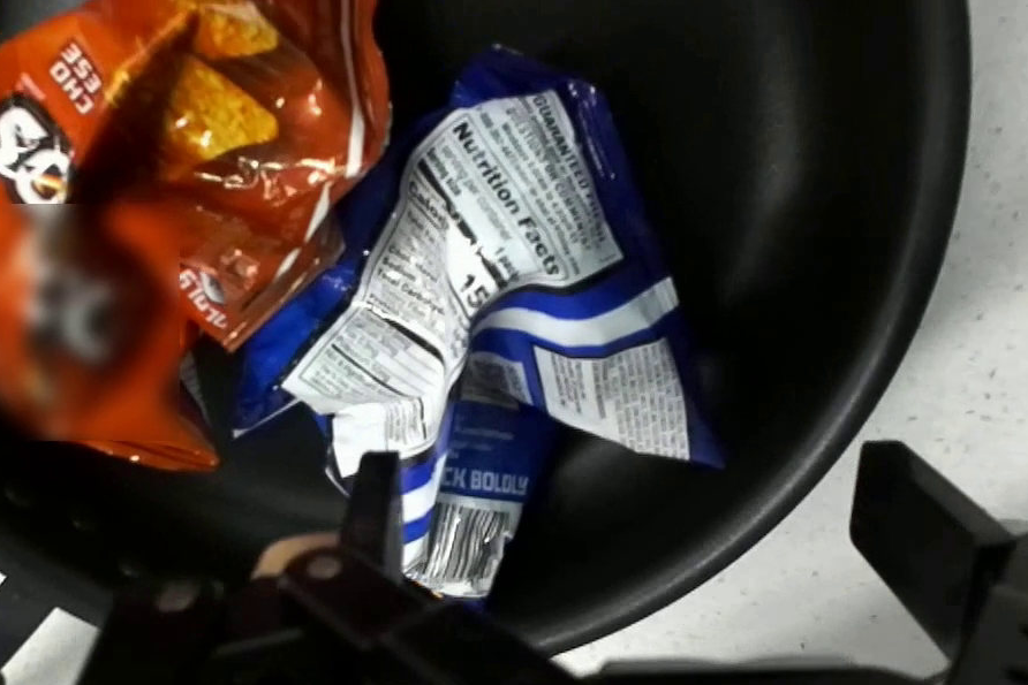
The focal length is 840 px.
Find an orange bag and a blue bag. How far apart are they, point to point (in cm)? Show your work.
Orange bag: pixel (221, 187), depth ≈ 20.4 cm
Blue bag: pixel (580, 199), depth ≈ 20.4 cm
Offset in the image plane ≈ 8.7 cm
Depth offset = 20.4 - 20.4 = 0.0 cm
Total distance = sqrt(offset in the image plane^2 + depth offset^2) = sqrt(8.7^2 + 0.0^2) = 8.7 cm
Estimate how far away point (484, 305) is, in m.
0.199
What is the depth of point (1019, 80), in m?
0.246
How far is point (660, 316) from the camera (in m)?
0.216
